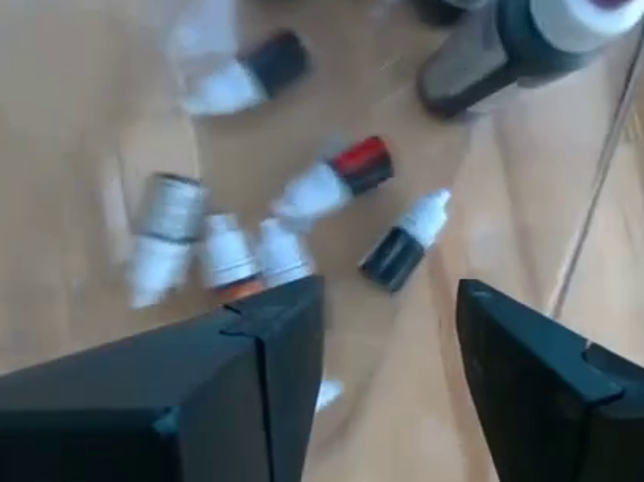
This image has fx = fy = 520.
Operator: How far forward, along the gripper's axis, is the dropper bottle located at 573,3 from the tips of the jaws?
A: 42mm B: 88mm
Robot: A
Operator: What lateral offset do the fingertips have to make up to be aligned with the dropper bottle located at 573,3?
A: 45mm right B: 45mm left
Robot: A
Operator: Up or down, going by the wrist camera, to point the end effector at the dropper bottle located at 573,3?
A: down B: up
Robot: B
Operator: quick check: the white cap located at 425,218 left or right of the tool tip
A: right B: left
Robot: A
